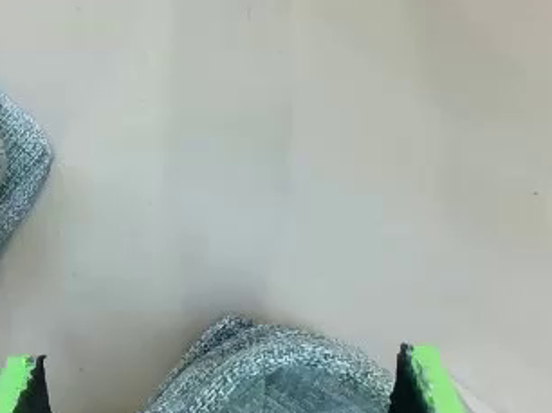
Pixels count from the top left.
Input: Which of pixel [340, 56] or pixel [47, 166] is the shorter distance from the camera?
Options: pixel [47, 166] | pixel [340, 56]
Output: pixel [47, 166]
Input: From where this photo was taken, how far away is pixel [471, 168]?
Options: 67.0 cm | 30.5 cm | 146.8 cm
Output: 30.5 cm
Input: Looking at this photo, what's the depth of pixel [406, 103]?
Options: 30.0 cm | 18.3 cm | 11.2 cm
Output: 30.0 cm
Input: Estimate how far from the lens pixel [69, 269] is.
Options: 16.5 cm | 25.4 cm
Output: 25.4 cm
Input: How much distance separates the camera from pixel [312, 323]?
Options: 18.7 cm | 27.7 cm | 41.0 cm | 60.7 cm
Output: 27.7 cm
